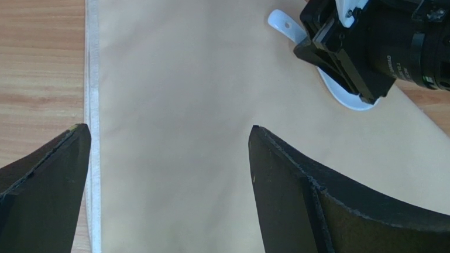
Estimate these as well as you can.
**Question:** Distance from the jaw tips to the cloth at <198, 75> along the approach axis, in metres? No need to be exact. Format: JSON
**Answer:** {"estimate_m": 0.17}

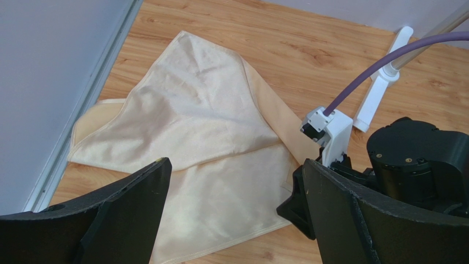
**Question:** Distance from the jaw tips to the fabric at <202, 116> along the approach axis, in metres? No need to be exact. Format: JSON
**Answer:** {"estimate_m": 0.24}

